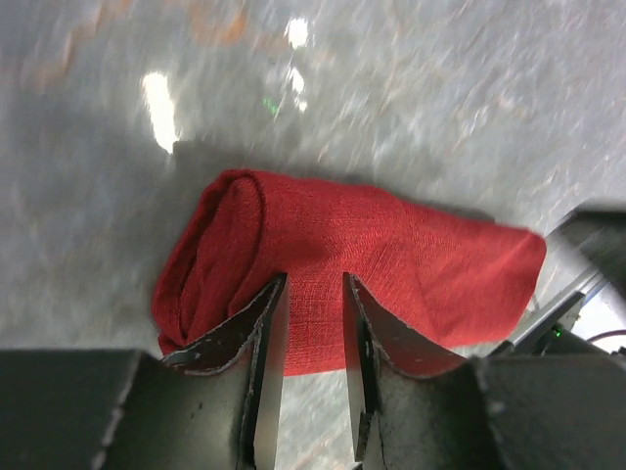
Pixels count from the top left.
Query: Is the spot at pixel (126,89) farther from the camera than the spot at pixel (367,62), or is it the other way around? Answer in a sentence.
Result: The spot at pixel (367,62) lies farther out.
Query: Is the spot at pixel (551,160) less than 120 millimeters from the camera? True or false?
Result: false
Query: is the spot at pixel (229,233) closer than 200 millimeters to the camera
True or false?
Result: true
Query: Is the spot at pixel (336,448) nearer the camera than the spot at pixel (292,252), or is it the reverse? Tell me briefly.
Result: Closer: the spot at pixel (292,252)
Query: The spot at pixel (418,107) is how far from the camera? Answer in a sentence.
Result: That's 174 millimeters.
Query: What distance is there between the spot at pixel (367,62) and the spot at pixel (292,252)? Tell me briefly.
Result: Close to 78 millimeters.
